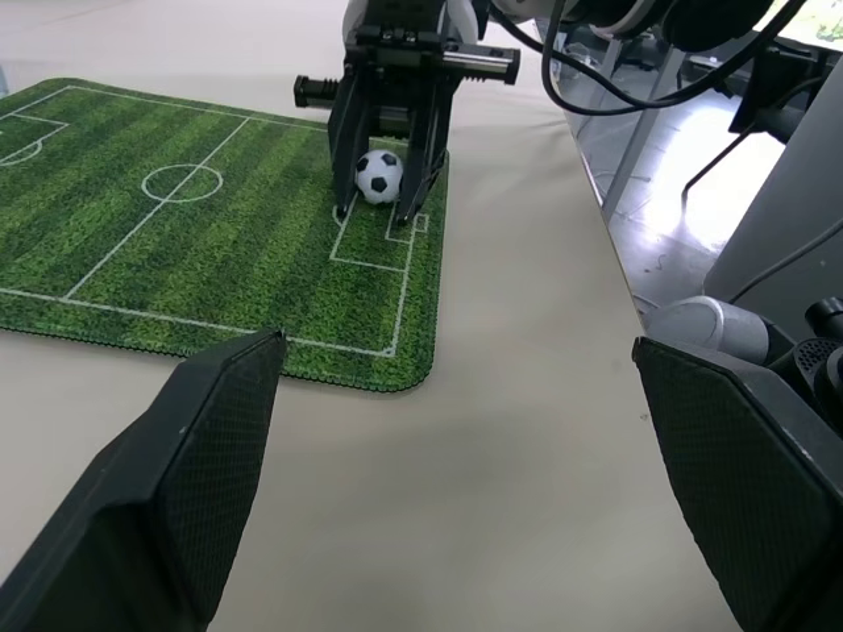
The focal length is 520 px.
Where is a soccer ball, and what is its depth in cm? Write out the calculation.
Location: (378, 167)
Edges: (379, 150), (379, 203)
Apparent size = 203 - 150 = 53 px
Physical size ~ 2.3 cm
Distance = focal length * physical size / apparent size = 520 * 2.3 / 53 = 22.6 cm
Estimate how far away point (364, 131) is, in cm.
23.0
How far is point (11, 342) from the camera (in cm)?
14.6
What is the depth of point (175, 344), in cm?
15.1
